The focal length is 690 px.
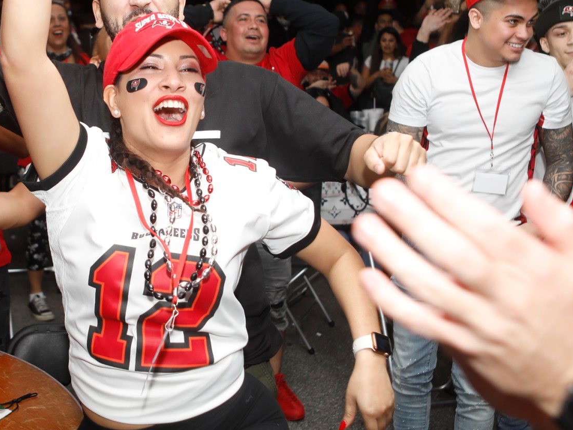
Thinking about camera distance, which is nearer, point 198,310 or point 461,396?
point 198,310

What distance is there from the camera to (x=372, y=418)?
1.62 m

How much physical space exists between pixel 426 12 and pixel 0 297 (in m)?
5.62

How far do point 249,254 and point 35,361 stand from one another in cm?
84

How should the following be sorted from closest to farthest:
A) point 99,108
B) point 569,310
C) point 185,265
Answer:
point 569,310 < point 185,265 < point 99,108

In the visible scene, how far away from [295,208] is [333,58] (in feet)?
21.7

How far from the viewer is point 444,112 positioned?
3.05 m

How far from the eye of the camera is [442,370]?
4390 millimetres

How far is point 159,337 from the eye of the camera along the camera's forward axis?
1624mm

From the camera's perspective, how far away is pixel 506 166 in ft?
10.1

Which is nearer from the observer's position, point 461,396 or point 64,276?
point 64,276

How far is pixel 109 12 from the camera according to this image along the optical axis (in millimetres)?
2184

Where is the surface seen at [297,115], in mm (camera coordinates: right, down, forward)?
(29, -321, 2222)

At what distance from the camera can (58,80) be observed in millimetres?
1569

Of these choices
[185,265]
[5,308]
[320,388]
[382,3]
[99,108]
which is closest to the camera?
[185,265]

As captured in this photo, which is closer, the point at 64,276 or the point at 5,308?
the point at 64,276

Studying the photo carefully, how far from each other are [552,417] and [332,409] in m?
3.15

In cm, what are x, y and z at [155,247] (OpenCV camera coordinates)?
(-31, 8, 162)

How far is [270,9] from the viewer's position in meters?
3.86

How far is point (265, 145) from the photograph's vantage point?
2289 millimetres

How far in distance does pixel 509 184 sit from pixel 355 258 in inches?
56.6

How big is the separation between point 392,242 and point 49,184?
3.50 ft

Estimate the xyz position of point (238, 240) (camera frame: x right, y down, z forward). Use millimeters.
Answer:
(-124, 62, 1720)
